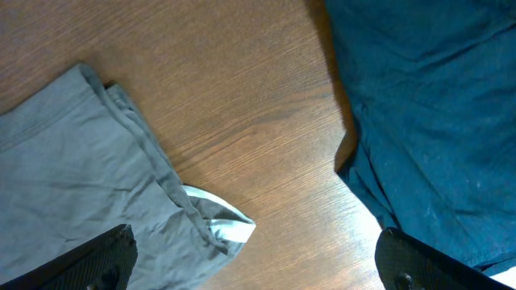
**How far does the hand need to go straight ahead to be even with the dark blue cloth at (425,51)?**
around 20.9 cm

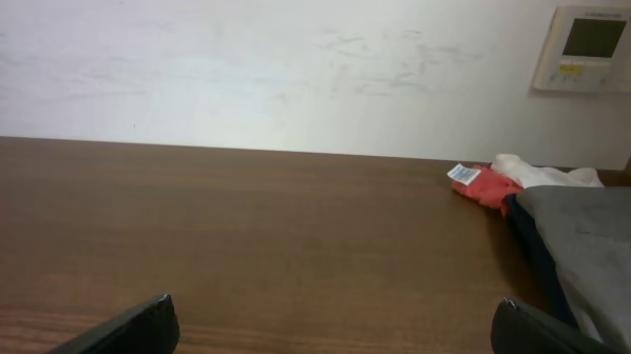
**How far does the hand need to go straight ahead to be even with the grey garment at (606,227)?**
around 24.6 cm

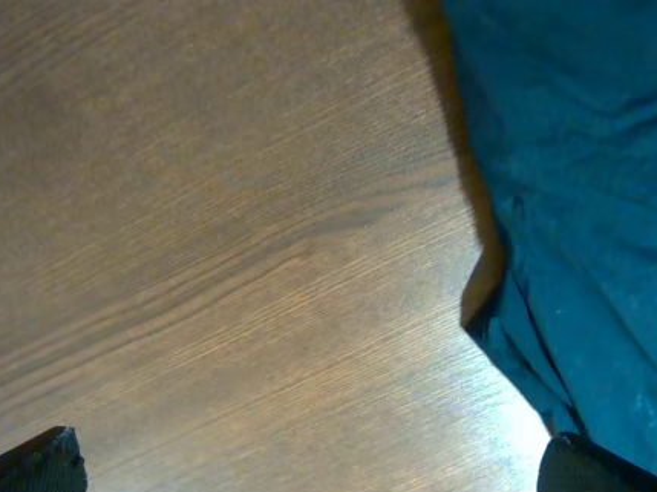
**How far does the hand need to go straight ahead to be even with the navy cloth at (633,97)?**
around 20.9 cm

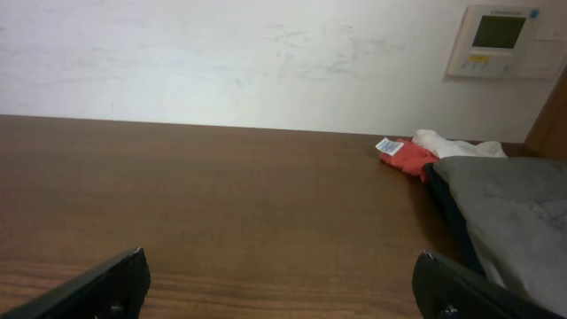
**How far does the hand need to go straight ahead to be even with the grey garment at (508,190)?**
around 24.6 cm

